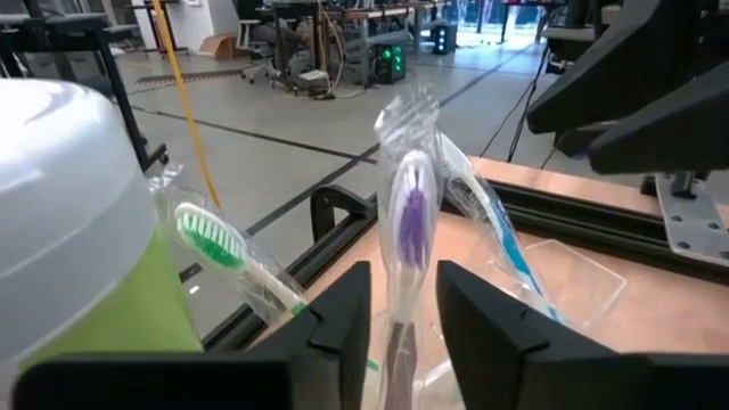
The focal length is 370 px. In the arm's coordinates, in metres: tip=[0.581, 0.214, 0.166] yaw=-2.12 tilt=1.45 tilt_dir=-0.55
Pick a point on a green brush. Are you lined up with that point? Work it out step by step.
Green brush: at (216, 242)
Spot straight below the gripper: (401, 272)
Offset right in the picture ≈ -0.064 m
Offset up in the picture ≈ 0.022 m
Picture right, in the arm's axes = (cos(yaw), sin(yaw)) = (cos(-2.12), sin(-2.12)) = (-0.522, -0.853)
Picture up, in the arm's axes = (-sin(yaw), cos(yaw)) = (0.853, -0.522)
Move = offset right · picture right + offset up · picture up = -0.064 · (-0.522, -0.853) + 0.022 · (0.853, -0.522) = (0.052, 0.043) m
New position = tip + move = (0.581, 0.214) + (0.052, 0.043) = (0.633, 0.257) m
Length of the move = √(0.052² + 0.043²) = 0.067 m
Lined up (within 0.02 m)? 0.067 ≥ 0.02, so no
